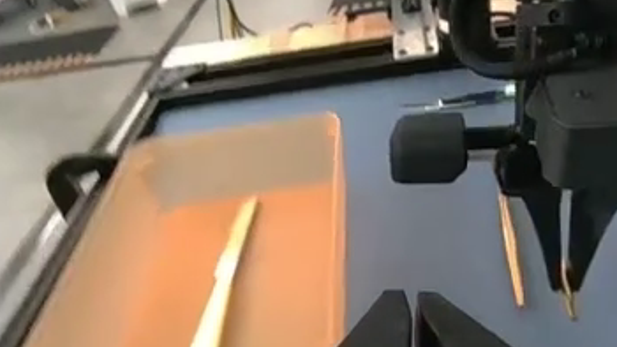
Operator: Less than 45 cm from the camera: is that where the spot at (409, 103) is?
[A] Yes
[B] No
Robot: B
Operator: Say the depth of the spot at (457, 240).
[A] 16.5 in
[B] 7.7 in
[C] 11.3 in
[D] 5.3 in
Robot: A
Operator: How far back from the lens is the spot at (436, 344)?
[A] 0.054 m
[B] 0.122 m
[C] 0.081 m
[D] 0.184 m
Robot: C
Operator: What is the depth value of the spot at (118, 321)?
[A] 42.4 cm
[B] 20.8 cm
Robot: A
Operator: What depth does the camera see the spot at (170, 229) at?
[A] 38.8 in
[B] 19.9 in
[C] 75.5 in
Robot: B
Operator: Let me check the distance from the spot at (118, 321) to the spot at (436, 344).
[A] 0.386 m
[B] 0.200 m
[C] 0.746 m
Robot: A
